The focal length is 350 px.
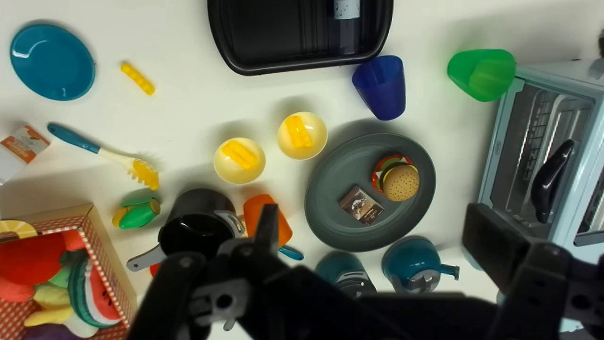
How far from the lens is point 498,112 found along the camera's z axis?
630 millimetres

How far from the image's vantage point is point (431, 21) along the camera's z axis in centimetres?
54.2

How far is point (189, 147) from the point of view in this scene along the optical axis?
0.560 metres

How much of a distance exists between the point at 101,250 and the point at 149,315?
21.48 inches

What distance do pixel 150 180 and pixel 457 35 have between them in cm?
54.2

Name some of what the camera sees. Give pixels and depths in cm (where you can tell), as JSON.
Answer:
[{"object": "orange tumbler", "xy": [257, 204]}, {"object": "matching bowl", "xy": [317, 132], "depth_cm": 56.5}, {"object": "white bench", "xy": [188, 115], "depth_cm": 53.6}, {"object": "round black pot", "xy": [204, 199], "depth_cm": 54.7}, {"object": "round dark-grey plate", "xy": [325, 220], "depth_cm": 65.7}]

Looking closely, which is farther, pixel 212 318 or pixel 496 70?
pixel 496 70

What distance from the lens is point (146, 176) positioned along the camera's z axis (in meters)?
0.544

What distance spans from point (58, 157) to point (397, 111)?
0.524 meters

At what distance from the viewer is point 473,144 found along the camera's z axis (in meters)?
0.668

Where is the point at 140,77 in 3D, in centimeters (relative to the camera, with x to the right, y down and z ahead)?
(-23.0, -13.2, 49.0)

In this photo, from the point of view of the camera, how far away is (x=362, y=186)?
0.654 m

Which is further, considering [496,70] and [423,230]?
[423,230]

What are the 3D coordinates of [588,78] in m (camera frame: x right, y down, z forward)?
(0.409, -0.133, 0.499)

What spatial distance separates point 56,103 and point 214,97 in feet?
0.718

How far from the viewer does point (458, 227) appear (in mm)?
767

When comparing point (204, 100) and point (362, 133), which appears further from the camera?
point (362, 133)

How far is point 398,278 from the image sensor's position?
713 mm
